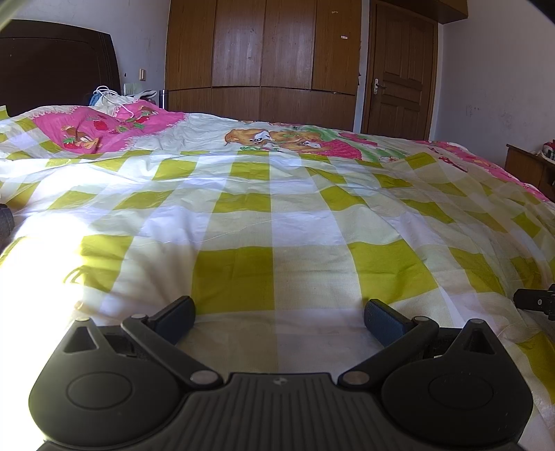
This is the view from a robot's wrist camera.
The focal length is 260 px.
Point to a quilt, then give the depth in cm. Answer: (277, 222), 22 centimeters
Find a door and give the pixel. Answer: (398, 76)
Camera-wise, point (215, 95) or point (408, 101), which is closer? Tell me briefly. Answer: Point (215, 95), I think.
Point to the wooden wardrobe. Answer: (263, 58)
closer one? point (387, 239) / point (364, 103)
Answer in a sentence. Answer: Point (387, 239) is closer to the camera.
